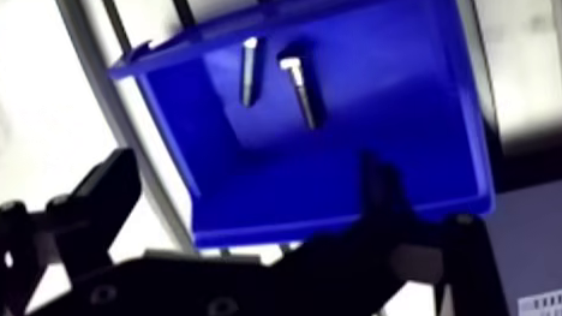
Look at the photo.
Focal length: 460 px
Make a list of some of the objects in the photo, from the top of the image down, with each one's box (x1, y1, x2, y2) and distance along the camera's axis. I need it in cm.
- metal bolt: [241, 37, 259, 107]; 24.0 cm
- metal bolt: [279, 56, 319, 130]; 23.2 cm
- metal bolt: [90, 285, 118, 305]; 8.2 cm

